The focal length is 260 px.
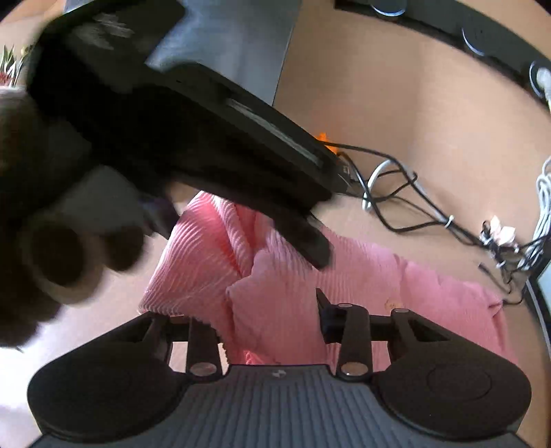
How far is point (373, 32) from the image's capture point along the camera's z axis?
287 mm

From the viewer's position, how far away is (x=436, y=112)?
1.030 feet

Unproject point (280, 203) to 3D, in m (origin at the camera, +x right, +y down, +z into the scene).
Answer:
(0.000, -0.013, 0.105)

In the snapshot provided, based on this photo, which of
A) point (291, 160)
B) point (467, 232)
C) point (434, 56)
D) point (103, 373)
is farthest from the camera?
point (467, 232)

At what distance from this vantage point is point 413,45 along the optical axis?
273mm

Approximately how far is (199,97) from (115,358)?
0.267ft

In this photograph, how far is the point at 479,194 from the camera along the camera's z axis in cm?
33.9

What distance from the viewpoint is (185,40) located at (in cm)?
29.0

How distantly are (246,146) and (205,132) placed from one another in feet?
0.049

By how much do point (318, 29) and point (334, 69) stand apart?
7.8 centimetres

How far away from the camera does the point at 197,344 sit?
2.70 inches

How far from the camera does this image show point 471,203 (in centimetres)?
35.3

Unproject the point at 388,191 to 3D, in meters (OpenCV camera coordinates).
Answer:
(0.188, -0.075, 0.417)

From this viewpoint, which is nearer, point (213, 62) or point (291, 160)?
point (291, 160)

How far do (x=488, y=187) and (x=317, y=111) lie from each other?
0.326 meters

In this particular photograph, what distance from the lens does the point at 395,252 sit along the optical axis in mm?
309

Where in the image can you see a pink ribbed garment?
(292, 286)

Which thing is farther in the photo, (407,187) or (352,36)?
(407,187)
